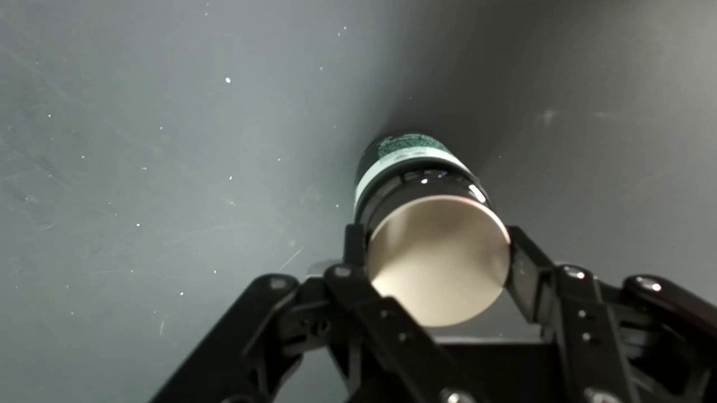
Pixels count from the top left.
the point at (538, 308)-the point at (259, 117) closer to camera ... The point at (538, 308)
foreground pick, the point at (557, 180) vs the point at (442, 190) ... The point at (442, 190)
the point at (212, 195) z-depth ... 11 inches
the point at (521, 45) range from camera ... 9 inches
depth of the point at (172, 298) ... 12 inches
